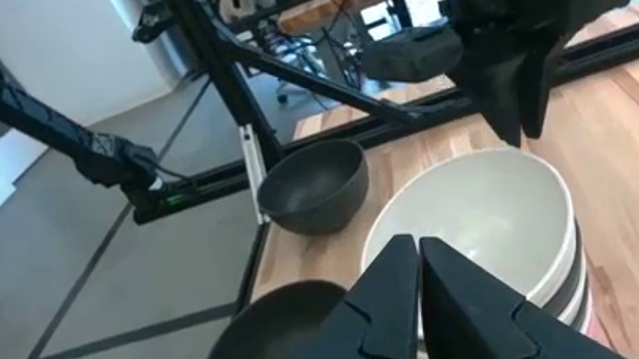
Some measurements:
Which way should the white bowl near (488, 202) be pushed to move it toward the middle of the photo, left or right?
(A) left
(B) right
A
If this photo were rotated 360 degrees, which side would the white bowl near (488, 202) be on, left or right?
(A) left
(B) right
B
